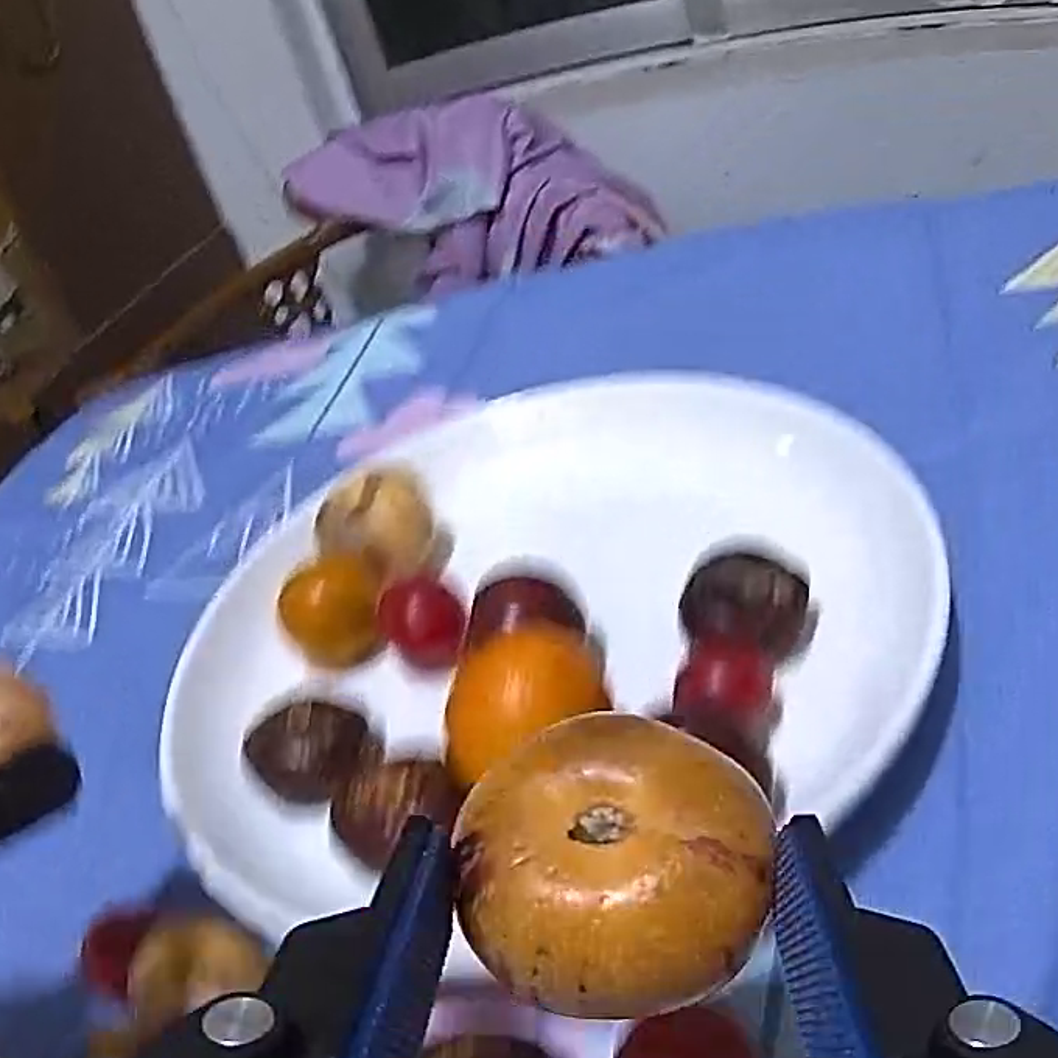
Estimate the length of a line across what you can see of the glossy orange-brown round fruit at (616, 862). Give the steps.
Real size ≈ 4.3 cm
Edges: (616, 711), (616, 1021)
Apparent size = 1021 - 711 = 310 px
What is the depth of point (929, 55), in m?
1.098
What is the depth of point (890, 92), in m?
1.145
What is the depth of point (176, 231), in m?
1.268
